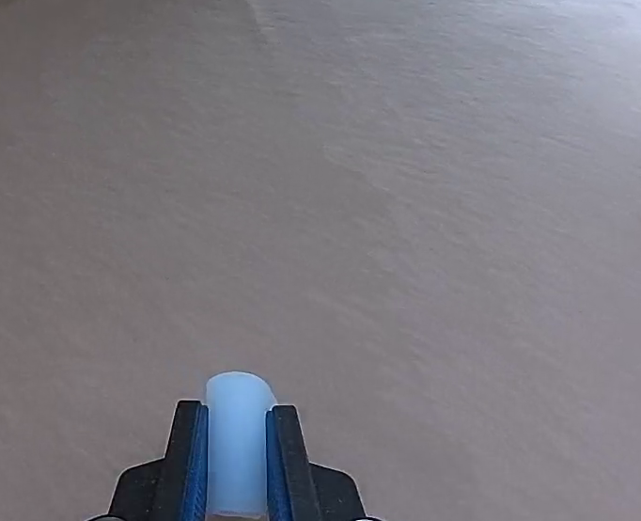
[INFO] lens-to-spot at column 345, row 0 distance (inches): 9.1
[INFO] depth reading for the spot at column 92, row 416 (inches): 5.2
[INFO] the spot at column 261, row 82 or the spot at column 252, row 355 in front: spot at column 252, row 355
